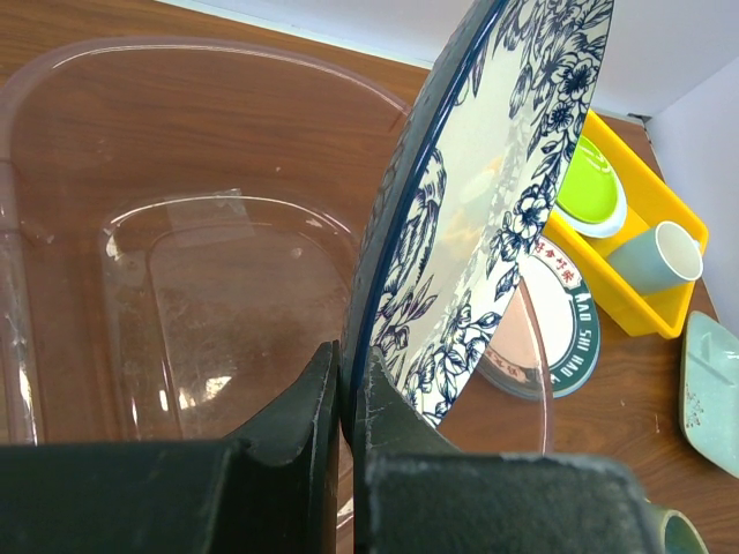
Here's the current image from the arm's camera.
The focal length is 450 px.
Compare the depth of the spot at (387, 472) and the spot at (592, 176). Which is farther?
spot at (592, 176)
Compare the depth of the spot at (392, 174) and the spot at (45, 187). Which is farther?
spot at (45, 187)
Compare the depth of the spot at (648, 372) and the spot at (411, 417). Which is farther?
spot at (648, 372)
Give me the depth of the spot at (390, 281). [inches] Leave out the unit.
5.6
Determine the distance from the spot at (411, 417) to the spot at (648, 372). [inches] Leave out the unit.
25.7
